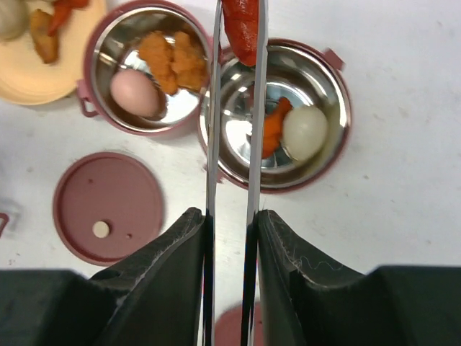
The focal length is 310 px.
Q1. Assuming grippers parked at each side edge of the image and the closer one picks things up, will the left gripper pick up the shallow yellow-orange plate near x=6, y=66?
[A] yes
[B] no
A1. [A] yes

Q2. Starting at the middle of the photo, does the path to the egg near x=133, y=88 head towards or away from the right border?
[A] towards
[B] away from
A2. [B] away from

